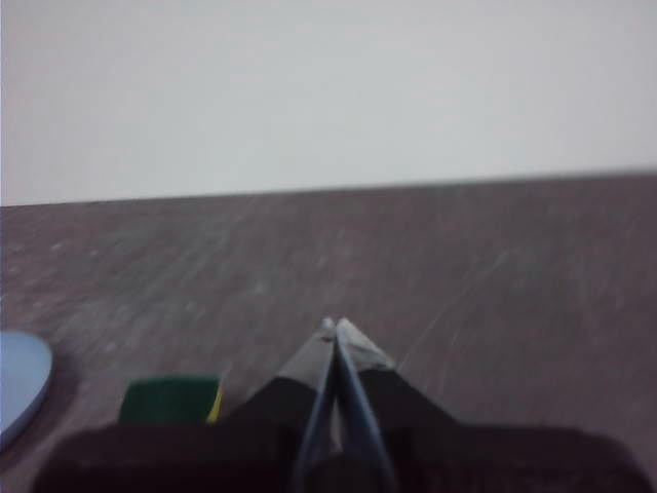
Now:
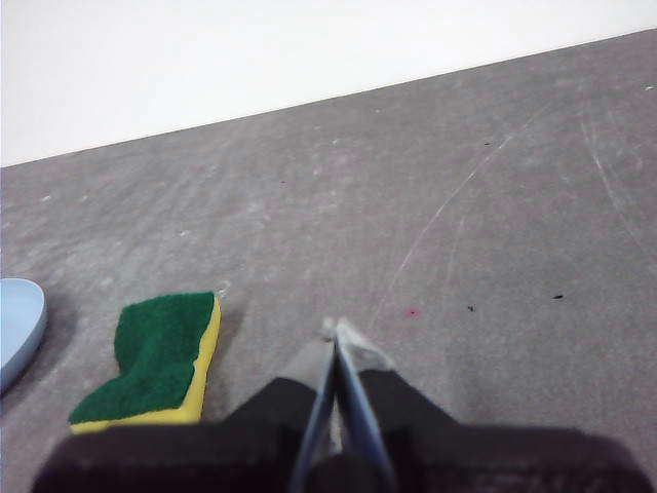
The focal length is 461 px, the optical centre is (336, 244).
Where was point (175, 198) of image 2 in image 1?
[184, 268]
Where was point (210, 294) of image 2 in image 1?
[215, 382]
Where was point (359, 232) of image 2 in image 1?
hidden
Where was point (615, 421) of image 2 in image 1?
out of view
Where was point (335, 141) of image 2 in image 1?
[341, 232]
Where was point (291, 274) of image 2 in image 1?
hidden
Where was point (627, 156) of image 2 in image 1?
[608, 293]
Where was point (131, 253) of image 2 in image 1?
[137, 319]
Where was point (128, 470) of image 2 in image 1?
on the gripper
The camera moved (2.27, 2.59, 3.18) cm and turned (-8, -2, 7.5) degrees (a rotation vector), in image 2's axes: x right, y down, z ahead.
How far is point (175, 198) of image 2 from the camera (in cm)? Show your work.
Same point in image 1: (184, 268)
Lens distortion: small
Without the rotation = (184, 268) rotated by (8, 2, -7.5) degrees = (202, 222)
Shift in x = 202 − 175 = 27 px
Pixels from centre = 202 − 336 = -134 px
Depth = (focal length × move right − pixels from centre × move ahead) ÷ shift = (461 × 2.27 − (-134) × 3.18) ÷ 27 = (1046.47 − (-426.12)) ÷ 27 = 1472.59 ÷ 27 = 54.5 cm
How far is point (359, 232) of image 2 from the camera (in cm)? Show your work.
Same point in image 1: hidden, so can't triangulate
Depth by eye ≈ 39.8 cm
